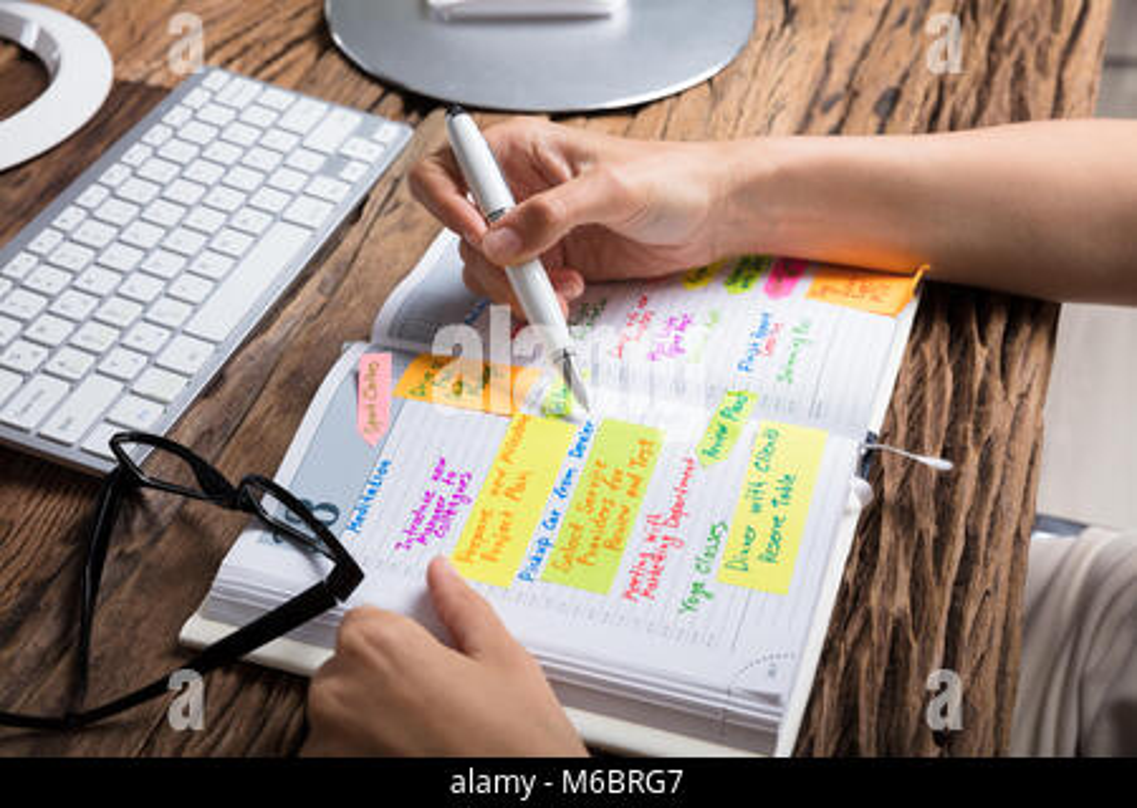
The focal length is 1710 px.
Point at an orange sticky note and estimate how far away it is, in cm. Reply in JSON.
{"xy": [466, 385], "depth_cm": 76.3}
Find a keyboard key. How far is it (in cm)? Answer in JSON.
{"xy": [248, 284], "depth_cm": 81.5}
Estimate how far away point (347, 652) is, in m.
0.657
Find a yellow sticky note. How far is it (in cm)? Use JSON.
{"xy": [774, 508], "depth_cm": 70.3}
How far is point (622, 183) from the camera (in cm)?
77.0
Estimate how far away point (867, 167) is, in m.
0.811
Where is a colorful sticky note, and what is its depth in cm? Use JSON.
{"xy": [605, 506], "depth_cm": 70.9}
